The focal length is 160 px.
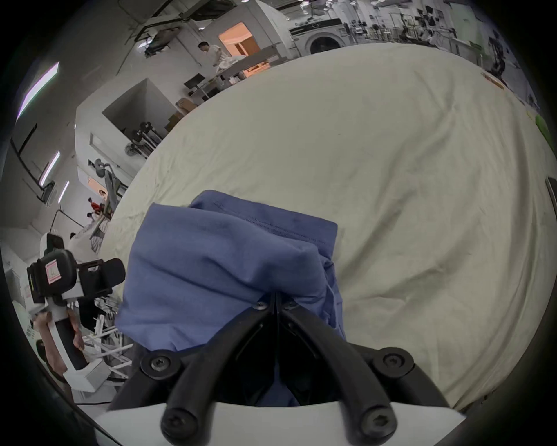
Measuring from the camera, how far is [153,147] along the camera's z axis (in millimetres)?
3224

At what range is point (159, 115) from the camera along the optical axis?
12.770ft

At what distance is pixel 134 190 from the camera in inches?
20.50

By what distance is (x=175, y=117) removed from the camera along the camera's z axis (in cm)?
387.4
